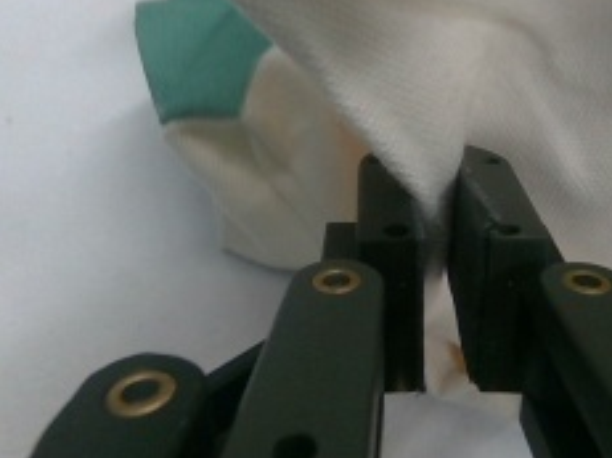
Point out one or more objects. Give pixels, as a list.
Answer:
- cloth (570, 51)

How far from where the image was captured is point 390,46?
9.4 cm

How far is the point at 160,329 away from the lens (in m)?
0.151

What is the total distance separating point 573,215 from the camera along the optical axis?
0.124 metres

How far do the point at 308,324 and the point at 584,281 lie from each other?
3.6 cm

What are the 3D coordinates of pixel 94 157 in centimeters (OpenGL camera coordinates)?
(-6.0, 2.1, -17.4)

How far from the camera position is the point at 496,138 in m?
0.115

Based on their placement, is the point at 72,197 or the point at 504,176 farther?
the point at 72,197

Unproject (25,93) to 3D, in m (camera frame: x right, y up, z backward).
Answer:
(-0.082, 0.040, -0.183)

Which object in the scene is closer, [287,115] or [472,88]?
[472,88]

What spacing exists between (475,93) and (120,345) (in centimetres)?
10.3

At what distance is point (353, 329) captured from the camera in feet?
0.218

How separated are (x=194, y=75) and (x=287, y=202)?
0.038 metres

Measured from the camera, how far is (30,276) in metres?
0.156

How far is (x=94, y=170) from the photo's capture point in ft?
0.564

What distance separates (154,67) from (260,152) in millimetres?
33

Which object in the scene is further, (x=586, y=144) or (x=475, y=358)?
(x=586, y=144)

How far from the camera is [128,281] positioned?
0.157 m
